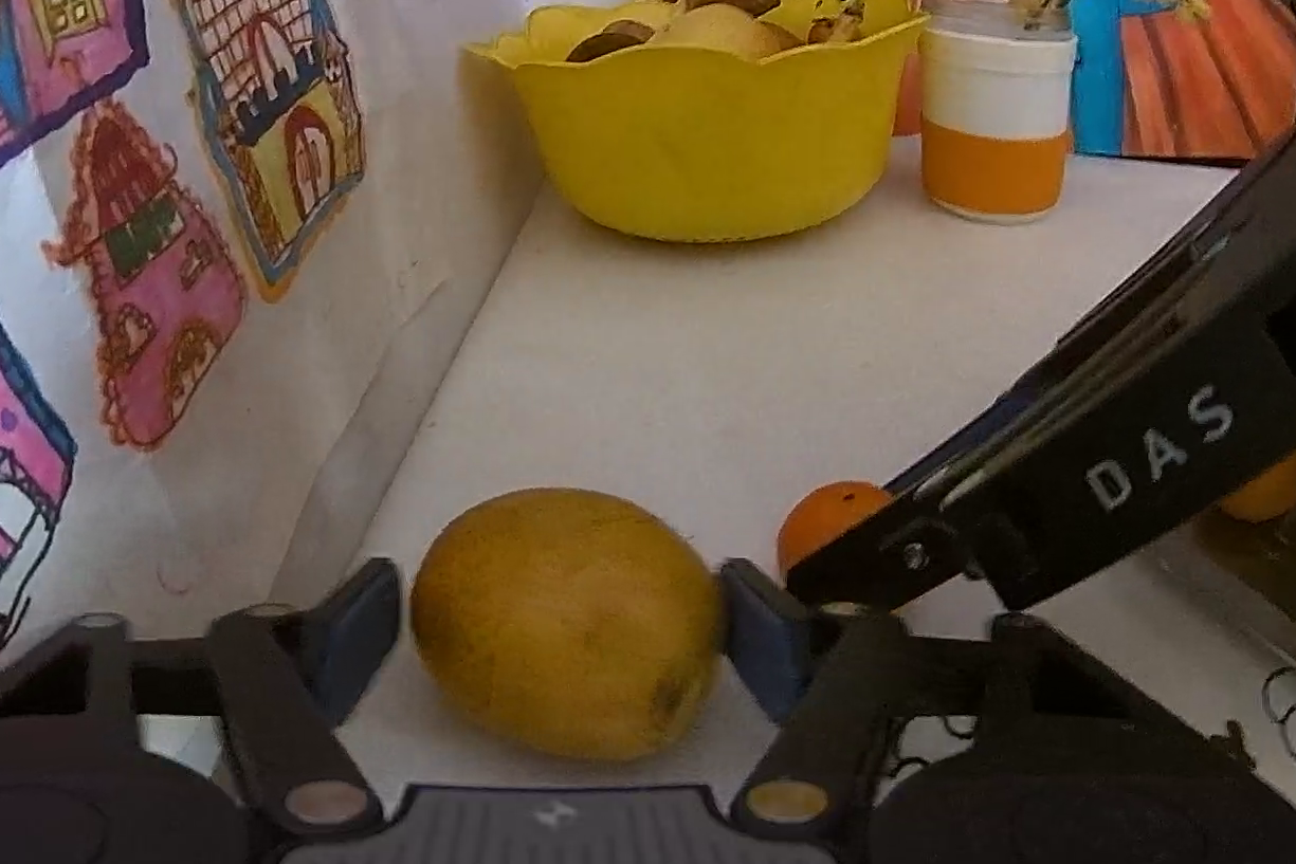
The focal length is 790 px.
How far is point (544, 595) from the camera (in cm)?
12.9
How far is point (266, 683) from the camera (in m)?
0.08
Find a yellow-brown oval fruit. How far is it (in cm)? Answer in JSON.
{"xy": [564, 618], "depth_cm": 12.7}
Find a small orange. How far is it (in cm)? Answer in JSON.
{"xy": [835, 498], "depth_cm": 16.7}
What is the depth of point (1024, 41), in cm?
27.9
